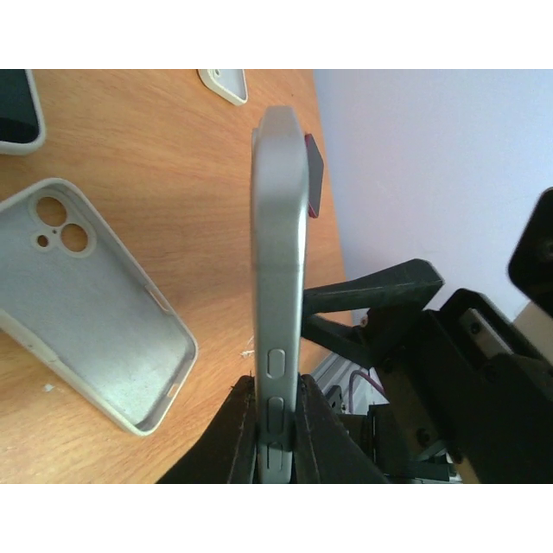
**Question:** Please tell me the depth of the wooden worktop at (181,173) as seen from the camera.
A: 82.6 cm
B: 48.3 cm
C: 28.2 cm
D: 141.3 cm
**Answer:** C

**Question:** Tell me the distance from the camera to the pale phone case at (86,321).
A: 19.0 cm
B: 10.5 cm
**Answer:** A

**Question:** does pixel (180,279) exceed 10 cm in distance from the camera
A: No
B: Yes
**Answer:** B

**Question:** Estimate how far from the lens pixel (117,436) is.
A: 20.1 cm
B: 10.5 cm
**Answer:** A

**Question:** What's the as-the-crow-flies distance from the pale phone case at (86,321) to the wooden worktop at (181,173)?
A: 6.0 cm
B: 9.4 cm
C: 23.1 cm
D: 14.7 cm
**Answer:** D

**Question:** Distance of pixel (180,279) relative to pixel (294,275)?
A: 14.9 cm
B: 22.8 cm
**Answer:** B

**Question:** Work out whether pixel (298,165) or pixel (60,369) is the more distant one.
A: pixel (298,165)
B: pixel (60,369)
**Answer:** B

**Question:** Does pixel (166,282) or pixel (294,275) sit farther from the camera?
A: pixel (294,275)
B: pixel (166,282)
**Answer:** B

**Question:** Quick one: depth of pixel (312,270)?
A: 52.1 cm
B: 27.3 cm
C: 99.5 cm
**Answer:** A

